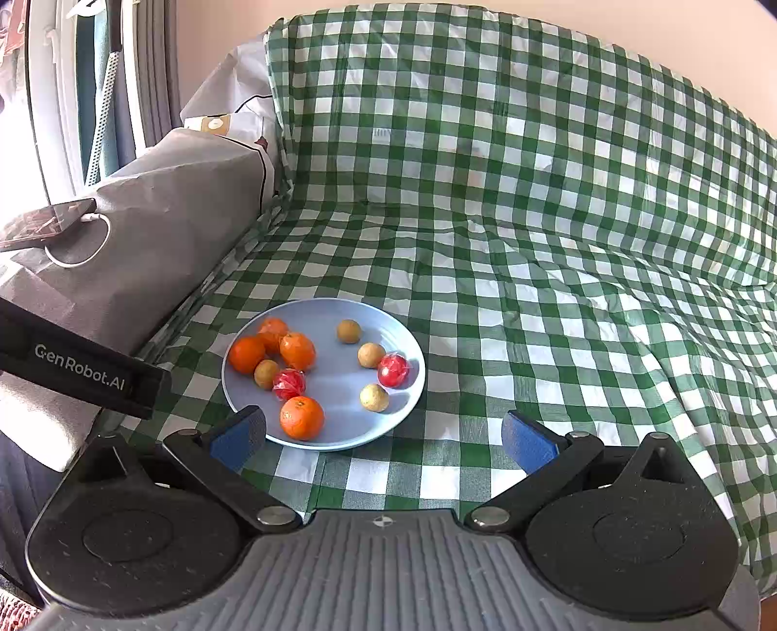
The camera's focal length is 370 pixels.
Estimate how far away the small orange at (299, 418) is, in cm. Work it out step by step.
Actual size ≈ 3.8 cm
Edges: (279, 418), (324, 418)
Size in the image = 324 - 279 = 45 px
Depth = focal length * actual size / size in the image = 370 * 3.8 / 45 = 31.2 cm
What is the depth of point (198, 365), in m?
0.349
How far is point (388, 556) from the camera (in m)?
0.048
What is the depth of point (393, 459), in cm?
29.9
